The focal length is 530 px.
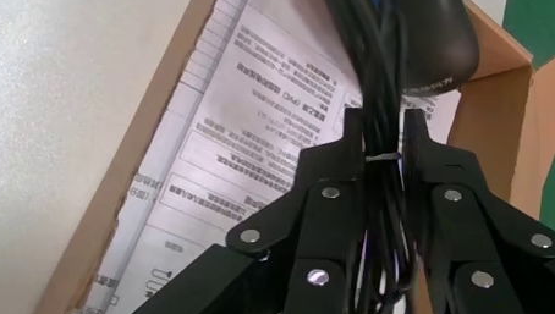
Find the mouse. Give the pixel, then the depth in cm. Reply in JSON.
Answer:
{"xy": [427, 9], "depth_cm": 23.3}

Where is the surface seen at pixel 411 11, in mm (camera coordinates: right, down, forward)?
(61, -67, 235)

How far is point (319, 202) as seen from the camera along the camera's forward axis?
11.0 centimetres

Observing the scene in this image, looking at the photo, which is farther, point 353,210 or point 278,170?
point 278,170

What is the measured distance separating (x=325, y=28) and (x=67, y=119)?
0.417 feet

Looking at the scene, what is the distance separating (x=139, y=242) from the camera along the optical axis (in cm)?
22.5

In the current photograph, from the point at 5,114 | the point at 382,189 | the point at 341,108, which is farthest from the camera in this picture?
the point at 341,108

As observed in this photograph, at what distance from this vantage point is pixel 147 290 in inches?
8.86

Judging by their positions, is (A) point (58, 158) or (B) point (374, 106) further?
(A) point (58, 158)

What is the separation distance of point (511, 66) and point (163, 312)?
0.833 ft

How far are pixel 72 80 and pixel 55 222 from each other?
5.6 cm

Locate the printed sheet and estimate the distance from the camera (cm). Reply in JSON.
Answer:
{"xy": [248, 113], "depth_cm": 24.9}

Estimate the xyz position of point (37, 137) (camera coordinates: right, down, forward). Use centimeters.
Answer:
(-9.0, -0.8, 21.6)

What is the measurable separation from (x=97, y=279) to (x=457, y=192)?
0.15 meters

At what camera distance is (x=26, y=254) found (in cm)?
21.2

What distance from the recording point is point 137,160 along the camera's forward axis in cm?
20.1

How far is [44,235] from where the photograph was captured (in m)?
0.21

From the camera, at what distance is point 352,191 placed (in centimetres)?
11.4

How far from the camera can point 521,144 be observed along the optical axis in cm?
26.4
